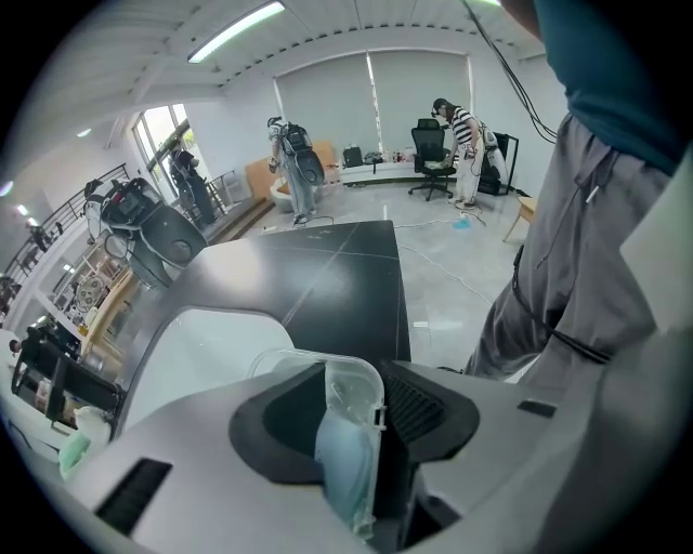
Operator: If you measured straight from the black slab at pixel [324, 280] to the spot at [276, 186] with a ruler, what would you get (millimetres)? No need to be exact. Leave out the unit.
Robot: 3190
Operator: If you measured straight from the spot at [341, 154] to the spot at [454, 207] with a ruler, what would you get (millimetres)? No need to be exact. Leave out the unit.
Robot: 2379
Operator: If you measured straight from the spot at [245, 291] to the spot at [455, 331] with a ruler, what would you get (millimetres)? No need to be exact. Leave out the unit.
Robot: 1008
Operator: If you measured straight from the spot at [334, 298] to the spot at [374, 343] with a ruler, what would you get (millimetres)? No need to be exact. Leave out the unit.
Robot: 62
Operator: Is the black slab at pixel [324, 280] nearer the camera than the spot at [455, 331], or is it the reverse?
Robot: black slab at pixel [324, 280]
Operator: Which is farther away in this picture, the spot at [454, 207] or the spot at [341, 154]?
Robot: spot at [341, 154]
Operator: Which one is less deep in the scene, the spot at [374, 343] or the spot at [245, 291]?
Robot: spot at [374, 343]
